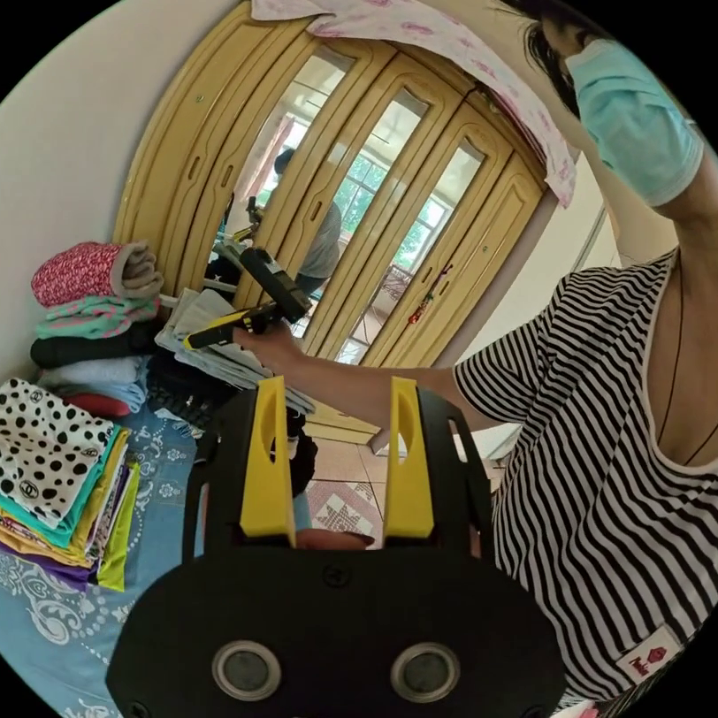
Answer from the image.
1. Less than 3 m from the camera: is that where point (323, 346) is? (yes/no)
yes
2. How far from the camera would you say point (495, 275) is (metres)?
1.26 m
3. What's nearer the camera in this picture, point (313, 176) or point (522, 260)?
point (313, 176)
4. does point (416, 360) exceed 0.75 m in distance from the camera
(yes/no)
yes
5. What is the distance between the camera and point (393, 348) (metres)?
1.39 m
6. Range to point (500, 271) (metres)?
1.24 m
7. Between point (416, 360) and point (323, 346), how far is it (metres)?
0.56 m
